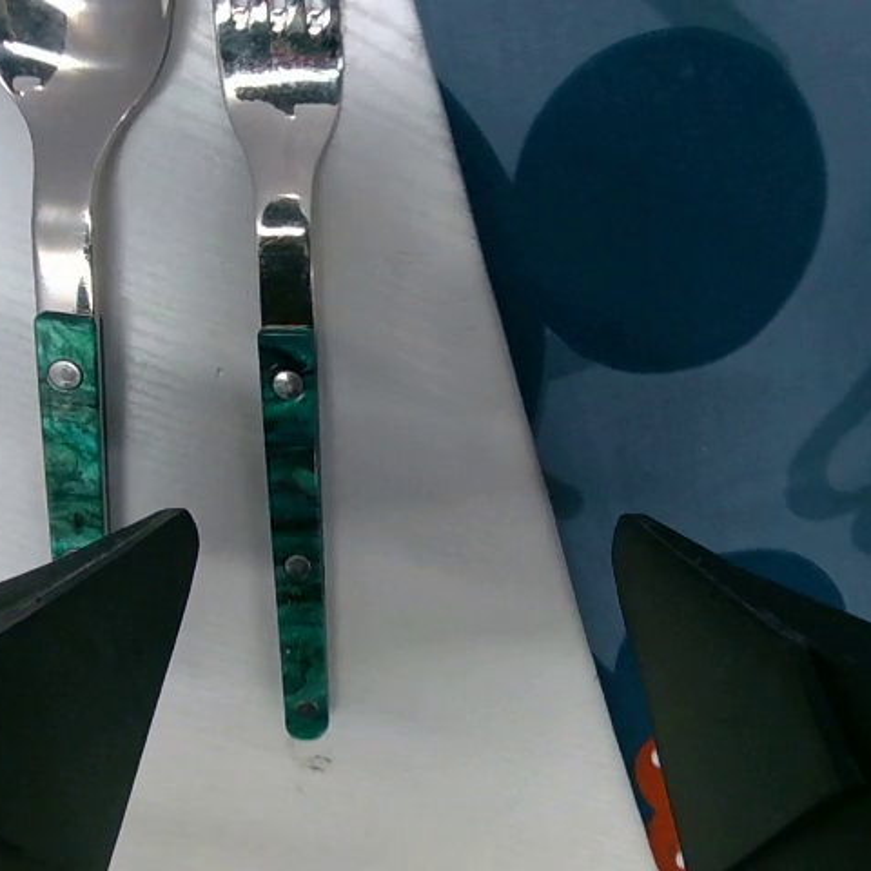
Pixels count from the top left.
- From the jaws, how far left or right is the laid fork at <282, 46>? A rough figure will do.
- 0.02 m to the left
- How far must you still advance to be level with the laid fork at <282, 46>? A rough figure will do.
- 0.06 m
